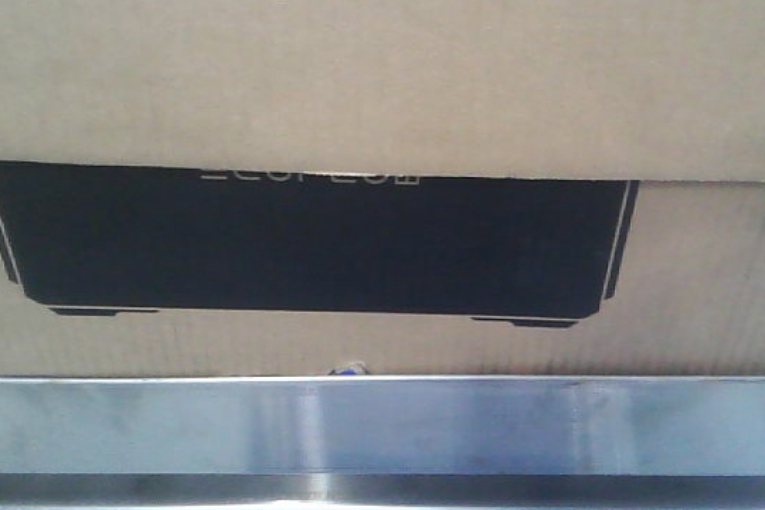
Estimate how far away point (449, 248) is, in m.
0.286
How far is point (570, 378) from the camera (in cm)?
31.7
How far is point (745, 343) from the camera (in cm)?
31.1
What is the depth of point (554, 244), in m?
0.283
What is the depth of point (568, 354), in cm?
31.4
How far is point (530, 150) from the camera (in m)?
0.247
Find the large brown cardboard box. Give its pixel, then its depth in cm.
(279, 123), 24.0 cm
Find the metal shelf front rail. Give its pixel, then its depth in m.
(245, 438), 0.337 m
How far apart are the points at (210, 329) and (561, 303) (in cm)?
15.3
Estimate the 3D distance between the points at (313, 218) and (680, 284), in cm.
15.6
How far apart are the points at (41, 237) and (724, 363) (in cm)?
29.9
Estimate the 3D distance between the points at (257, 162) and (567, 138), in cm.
11.0
